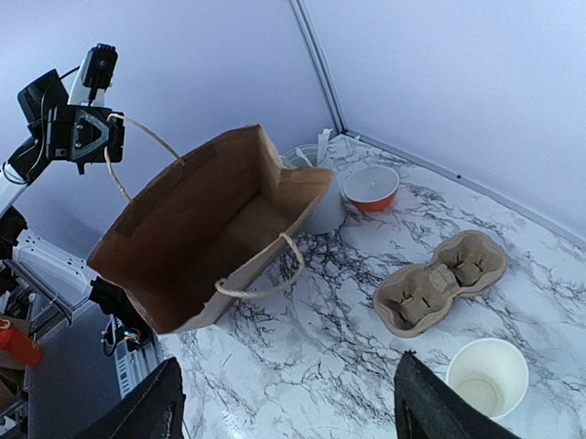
The lidless white cup near (487, 374) lies roughly 347 mm from the fingertips.
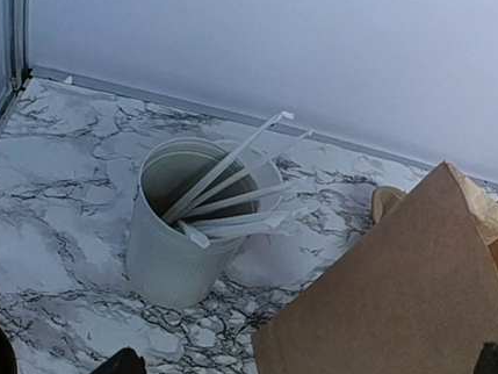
The brown paper bag near (369, 358) lies roughly 149 mm from the fingertips.
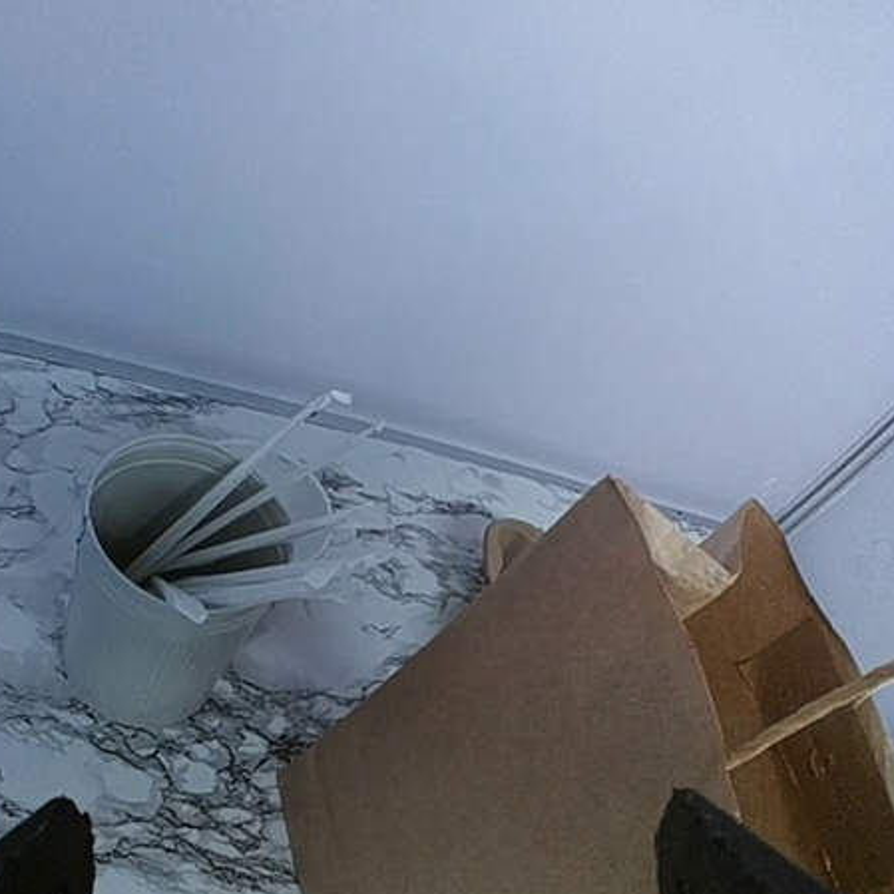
The brown paper bag near (476, 815) lies roughly 151 mm from the fingertips.
